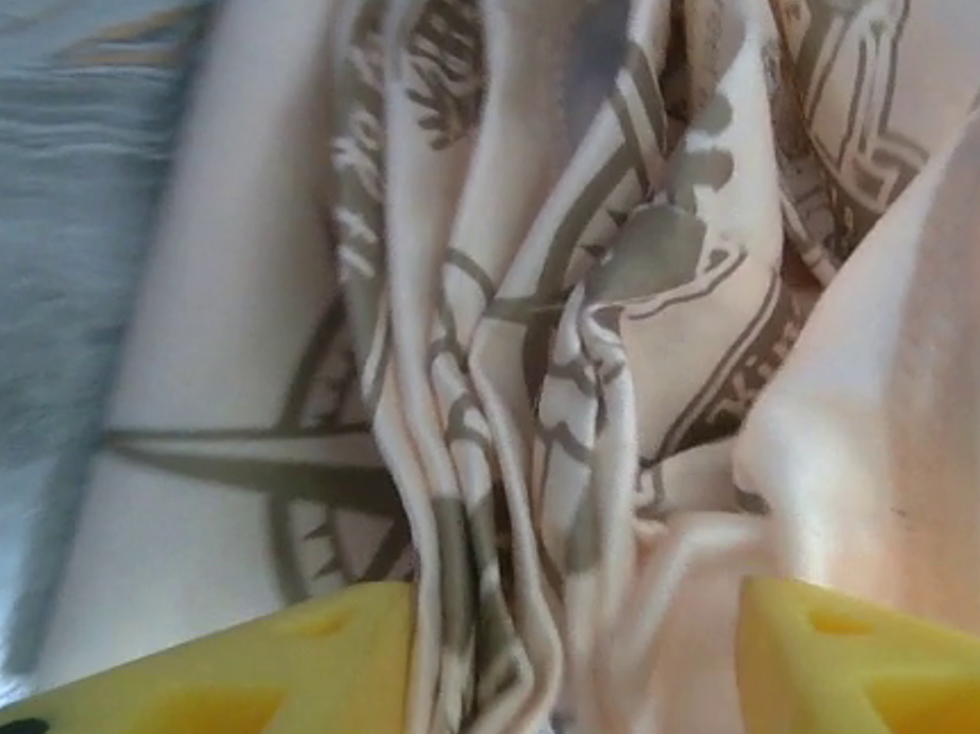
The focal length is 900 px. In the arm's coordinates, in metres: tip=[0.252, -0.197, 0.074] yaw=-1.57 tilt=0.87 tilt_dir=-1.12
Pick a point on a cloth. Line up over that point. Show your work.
Cloth: at (630, 328)
Going straight down, the gripper lands at: (532, 612)
Error right in the picture ≈ 0.019 m
Error up in the picture ≈ 0.029 m
Picture right, in the arm's axes = (cos(yaw), sin(yaw)) = (cos(-1.57), sin(-1.57)) = (0.001, -1.000)
Picture up, in the arm's axes = (-sin(yaw), cos(yaw)) = (1.000, 0.001)
Move = error right × picture right + error up × picture up = 0.019 × (0.001, -1.000) + 0.029 × (1.000, 0.001) = (0.029, -0.019) m
Goal = tip + move = (0.252, -0.197) + (0.029, -0.019) = (0.281, -0.216) m
Distance to move = √(0.029² + (-0.019)²) = 0.035 m
Lined up to begin with (within 0.02 m)? 0.035 ≥ 0.02, so no
